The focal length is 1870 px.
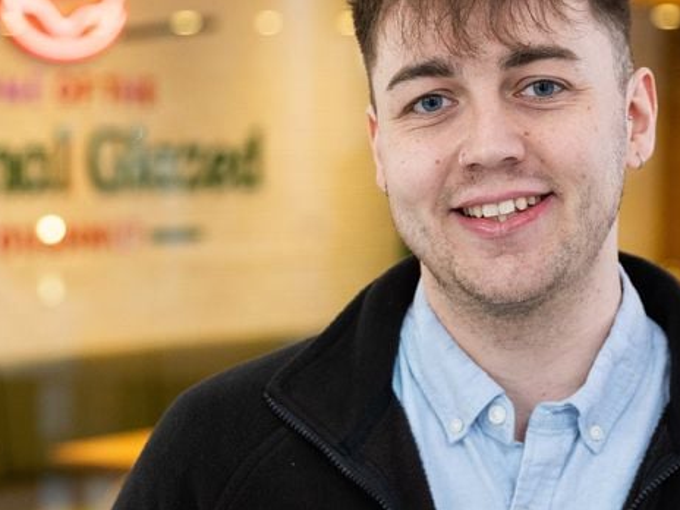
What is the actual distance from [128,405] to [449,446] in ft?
10.5

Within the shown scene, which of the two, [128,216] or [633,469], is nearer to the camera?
[633,469]

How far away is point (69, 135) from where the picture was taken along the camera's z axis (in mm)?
4554

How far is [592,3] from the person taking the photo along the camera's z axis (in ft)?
5.22

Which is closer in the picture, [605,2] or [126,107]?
[605,2]

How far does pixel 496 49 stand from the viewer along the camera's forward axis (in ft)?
5.07

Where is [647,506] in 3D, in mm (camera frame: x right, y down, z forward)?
(260, 213, 1572)

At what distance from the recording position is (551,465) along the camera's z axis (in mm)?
1605

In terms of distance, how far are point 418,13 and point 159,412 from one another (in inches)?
129

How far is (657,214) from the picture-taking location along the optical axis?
553cm

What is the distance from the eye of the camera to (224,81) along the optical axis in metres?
4.86

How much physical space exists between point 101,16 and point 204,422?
303 cm

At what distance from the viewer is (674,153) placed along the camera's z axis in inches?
220

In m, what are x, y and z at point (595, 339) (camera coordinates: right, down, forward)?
(0.23, 0.07, 1.65)

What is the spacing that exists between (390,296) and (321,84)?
132 inches

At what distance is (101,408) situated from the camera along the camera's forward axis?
15.5 ft

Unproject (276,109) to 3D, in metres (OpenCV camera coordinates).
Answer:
(-0.17, -0.39, 4.98)

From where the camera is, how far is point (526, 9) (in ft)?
5.10

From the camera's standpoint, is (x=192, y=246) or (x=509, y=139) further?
(x=192, y=246)

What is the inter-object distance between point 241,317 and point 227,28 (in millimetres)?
758

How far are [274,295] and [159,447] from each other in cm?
338
